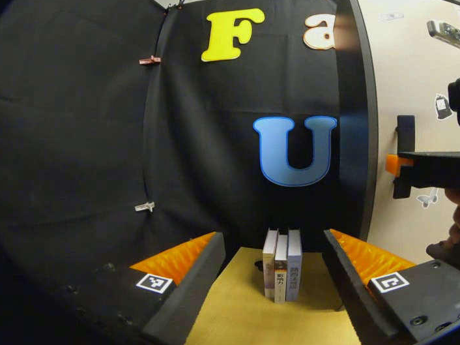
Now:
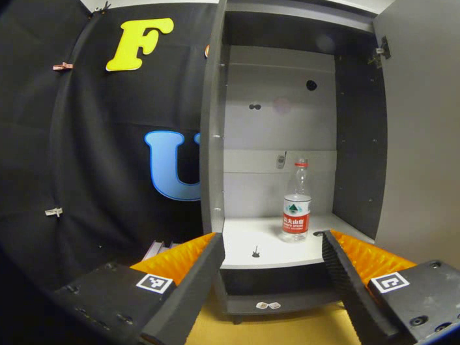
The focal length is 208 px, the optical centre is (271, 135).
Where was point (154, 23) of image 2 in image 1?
[243, 14]
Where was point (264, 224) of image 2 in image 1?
hidden
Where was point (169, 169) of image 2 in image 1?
[278, 155]
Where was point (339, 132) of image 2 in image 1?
hidden
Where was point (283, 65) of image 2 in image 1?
hidden
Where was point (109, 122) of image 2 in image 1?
[212, 112]
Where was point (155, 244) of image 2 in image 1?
[269, 232]
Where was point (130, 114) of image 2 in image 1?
[236, 102]
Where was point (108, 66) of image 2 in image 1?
[204, 57]
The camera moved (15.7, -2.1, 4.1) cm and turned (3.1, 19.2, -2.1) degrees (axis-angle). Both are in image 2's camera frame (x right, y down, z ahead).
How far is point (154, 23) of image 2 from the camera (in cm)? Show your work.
Match in image 1: (243, 14)
Lens distortion: too large to triangulate
Estimated depth ~ 70.5 cm
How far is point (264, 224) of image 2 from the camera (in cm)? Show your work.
Match in image 1: hidden, so can't triangulate
Estimated depth ~ 55.1 cm
